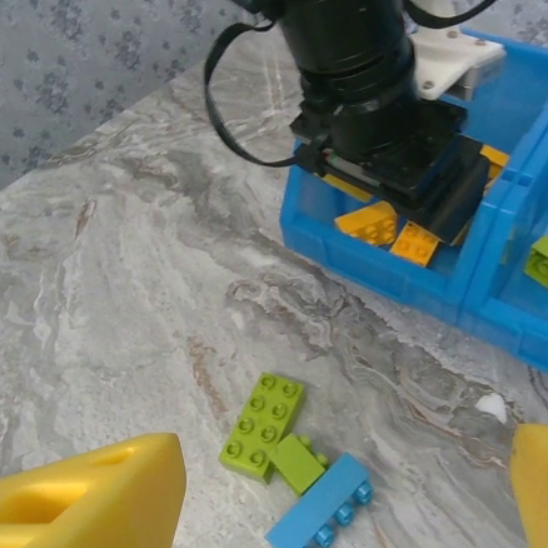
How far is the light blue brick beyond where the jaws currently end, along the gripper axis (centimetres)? 10.9 cm
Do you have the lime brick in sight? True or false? true
